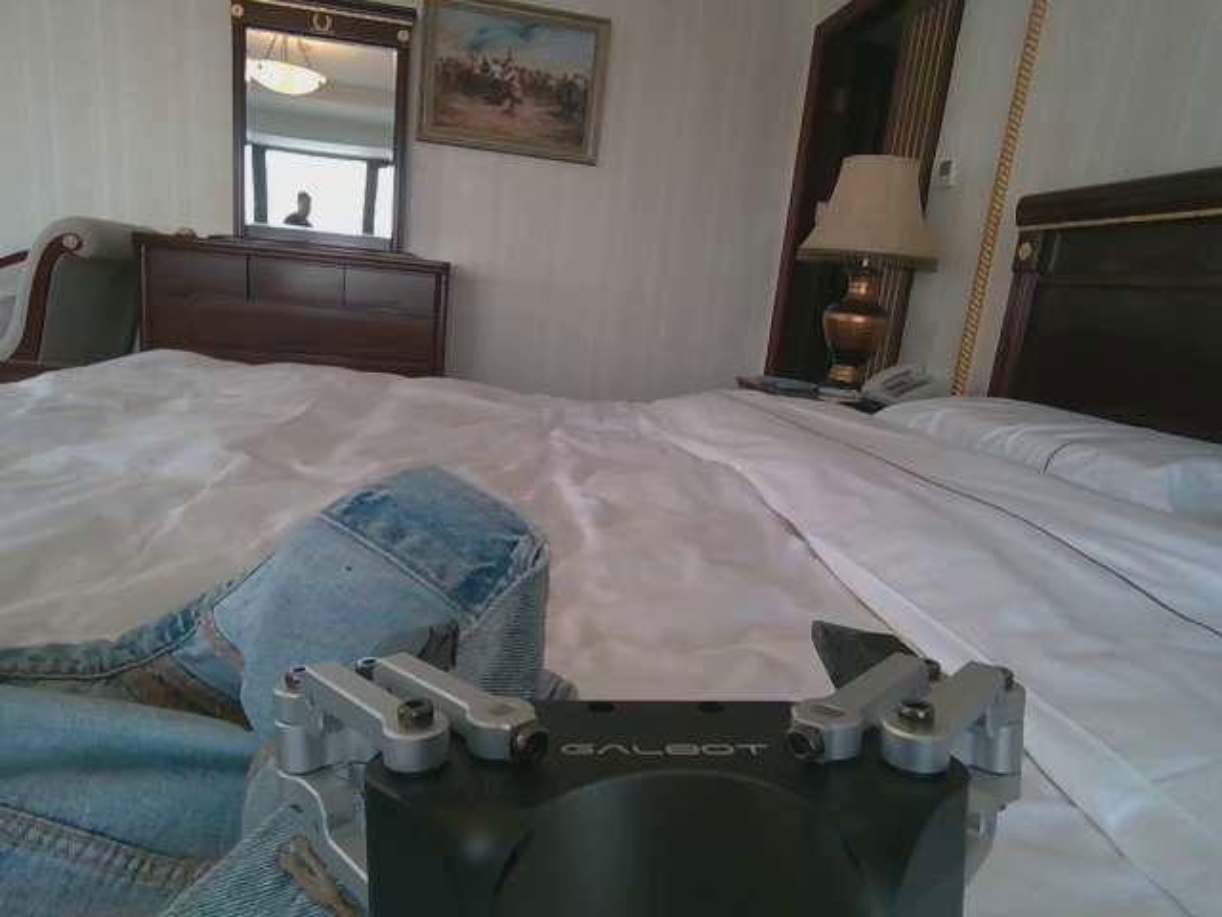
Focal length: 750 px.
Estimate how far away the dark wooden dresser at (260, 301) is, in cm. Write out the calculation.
Physical size ≈ 111.4 cm
Edge pixels: (139, 291), (445, 317)
Size in pixels = √((445 - 139)² + (317 - 291)²) = 307 px
Distance from the camera = focal length · physical size / size in pixels = 750 · 111.4 / 307 = 272.1 cm
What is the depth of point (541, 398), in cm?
163.3
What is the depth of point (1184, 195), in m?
1.462
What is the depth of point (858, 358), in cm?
237.2
